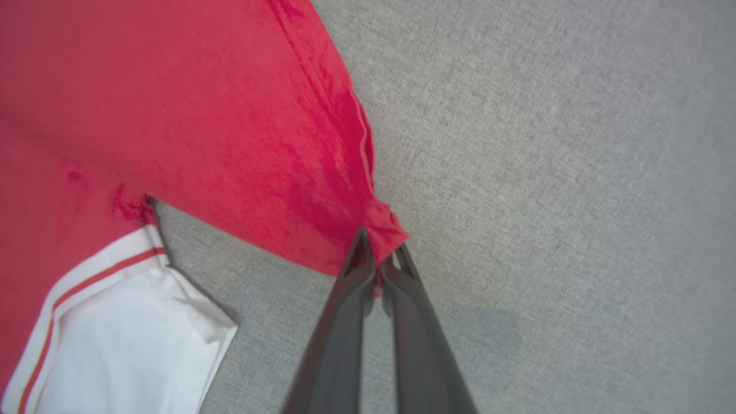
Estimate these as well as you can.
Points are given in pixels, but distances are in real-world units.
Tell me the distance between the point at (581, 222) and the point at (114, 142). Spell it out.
twenty-four centimetres
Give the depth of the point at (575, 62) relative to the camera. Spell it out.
fourteen centimetres
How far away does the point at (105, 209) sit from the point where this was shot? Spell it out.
thirteen centimetres
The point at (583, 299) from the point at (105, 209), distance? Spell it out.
twenty-five centimetres
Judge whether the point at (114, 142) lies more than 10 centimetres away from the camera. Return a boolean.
true
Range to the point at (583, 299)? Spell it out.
fifteen centimetres
